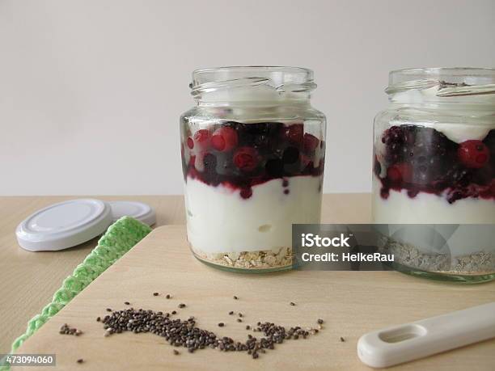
1. From the camera's point of view, is the white metal lid near <64, 225> or the glass jar near <437, 173> farther away?
(A) the white metal lid (B) the glass jar
A
2. Do you know how wide the second glass jar near <251, 165> is?
(A) 0.127 metres (B) 0.068 metres
B
3. Along the viewing direction, how far away is the second glass jar near <251, 165>?
(A) 0.321 metres (B) 0.153 metres
A
4. What's your best estimate of how long the chia seed pile near <200, 335> is?
(A) 0.050 metres (B) 0.173 metres (C) 0.093 metres
C
5. What is the longest dimension of the white metal lid near <64, 225>?
(A) 0.096 metres (B) 0.061 metres
B
6. Okay, and how long is the glass jar near <437, 173>?
(A) 0.188 metres (B) 0.363 metres (C) 0.097 metres (D) 0.050 metres
C
